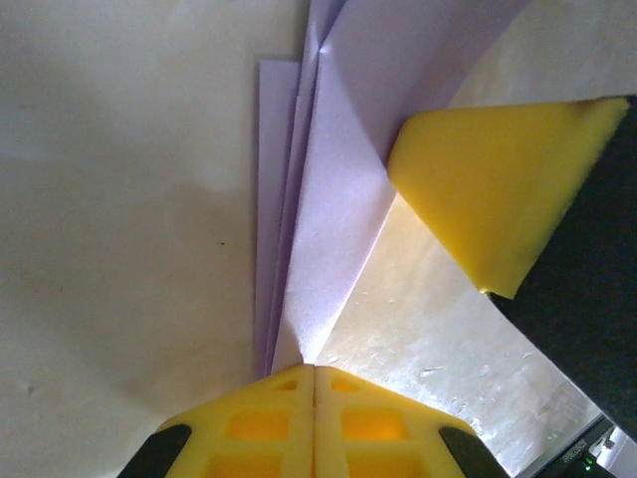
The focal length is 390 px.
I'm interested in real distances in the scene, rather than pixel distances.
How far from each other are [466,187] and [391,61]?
30 mm

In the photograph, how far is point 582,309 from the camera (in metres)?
0.06

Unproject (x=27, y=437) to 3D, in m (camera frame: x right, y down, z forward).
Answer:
(-0.049, 0.034, 0.067)

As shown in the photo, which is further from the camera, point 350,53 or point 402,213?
point 402,213

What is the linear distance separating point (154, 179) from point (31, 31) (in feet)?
0.08

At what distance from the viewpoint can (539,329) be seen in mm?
61

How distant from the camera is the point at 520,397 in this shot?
21.7cm

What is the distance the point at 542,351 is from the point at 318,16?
0.07m

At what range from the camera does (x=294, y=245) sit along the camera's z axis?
8.1 cm

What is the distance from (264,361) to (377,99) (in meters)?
0.06

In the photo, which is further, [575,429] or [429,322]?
[575,429]

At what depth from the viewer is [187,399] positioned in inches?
3.30

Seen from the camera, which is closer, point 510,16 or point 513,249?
point 513,249

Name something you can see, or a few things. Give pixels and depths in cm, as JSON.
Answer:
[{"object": "paper", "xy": [328, 229], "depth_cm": 8.5}]

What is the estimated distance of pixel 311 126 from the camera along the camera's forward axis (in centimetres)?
7.3

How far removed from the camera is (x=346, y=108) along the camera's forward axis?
75 millimetres

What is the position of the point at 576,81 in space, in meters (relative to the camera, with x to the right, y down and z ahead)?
(0.082, -0.050, 0.119)

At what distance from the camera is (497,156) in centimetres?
6.4
